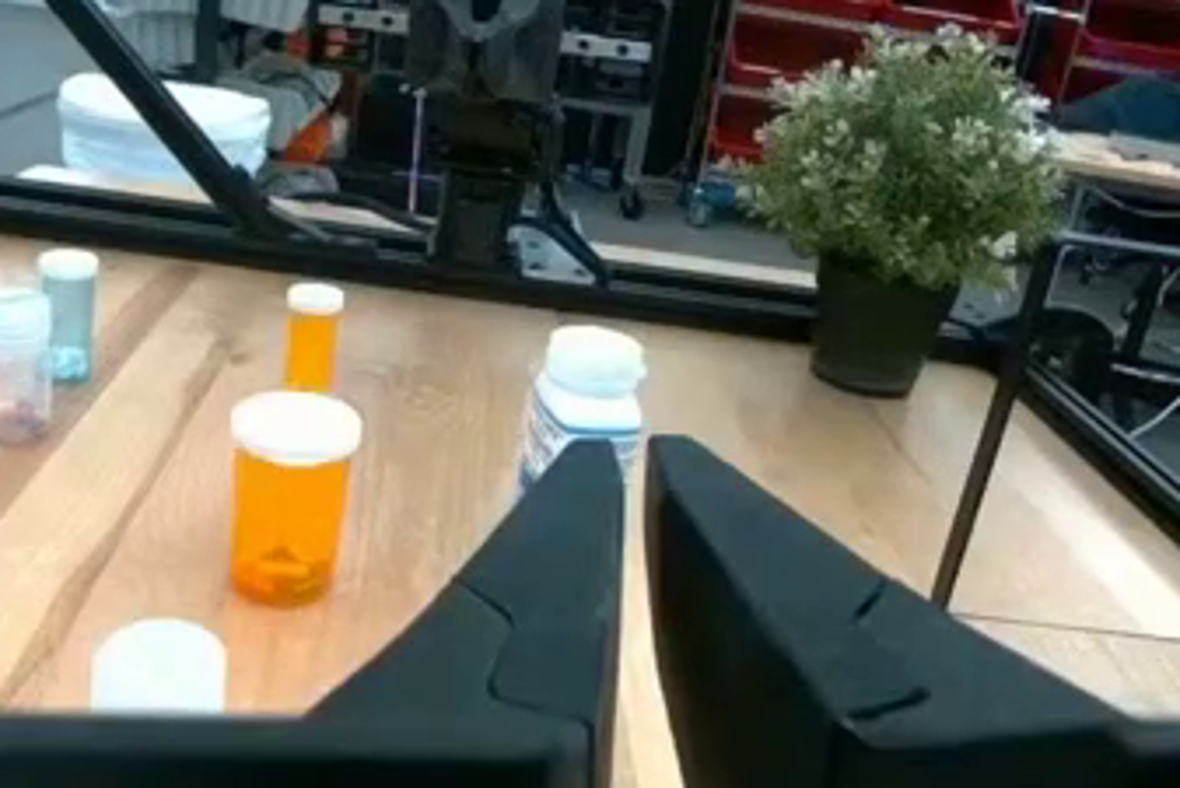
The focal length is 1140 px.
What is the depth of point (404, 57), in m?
0.571
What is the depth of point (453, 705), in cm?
5.8
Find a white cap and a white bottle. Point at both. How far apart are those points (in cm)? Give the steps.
White cap: pixel (155, 663), depth ≈ 27.7 cm
White bottle: pixel (586, 404), depth ≈ 46.2 cm
Offset across the image ≈ 12.5 cm
Depth offset = 46.2 − 27.7 = 18.5 cm
Straight-line distance = √(offset across the image² + depth offset²) = √(12.5² + 18.5²) = 22.3 cm
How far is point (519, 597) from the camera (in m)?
0.071
